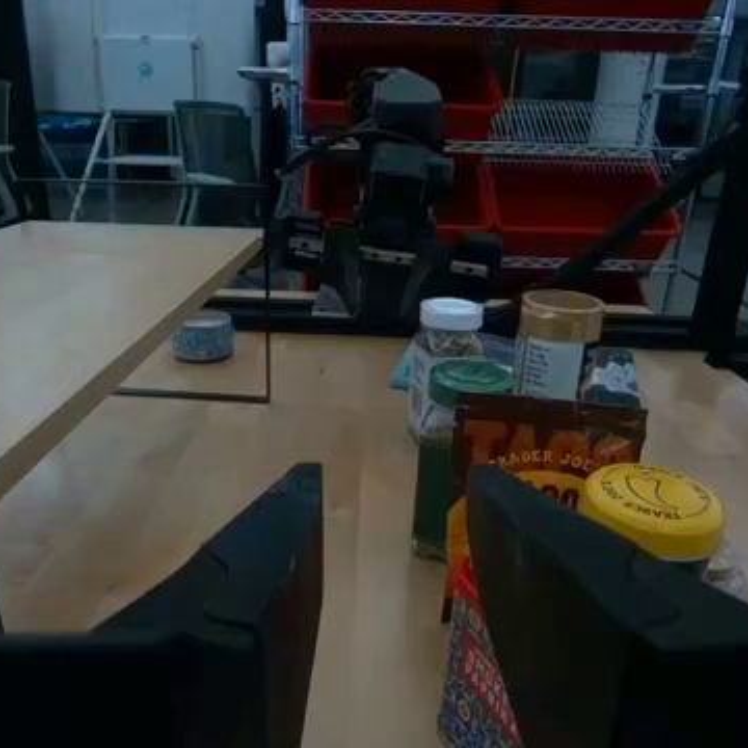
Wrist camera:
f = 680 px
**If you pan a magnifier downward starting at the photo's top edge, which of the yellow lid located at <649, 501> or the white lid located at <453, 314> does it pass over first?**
The white lid.

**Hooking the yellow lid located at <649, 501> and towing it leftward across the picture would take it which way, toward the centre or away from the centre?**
Toward the centre.

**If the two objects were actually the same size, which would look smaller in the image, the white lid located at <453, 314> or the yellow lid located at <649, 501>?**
The white lid.

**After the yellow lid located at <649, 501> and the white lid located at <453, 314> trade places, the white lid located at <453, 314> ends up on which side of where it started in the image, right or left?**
Right.

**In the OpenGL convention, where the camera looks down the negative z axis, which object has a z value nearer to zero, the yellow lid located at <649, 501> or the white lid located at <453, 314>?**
The yellow lid.

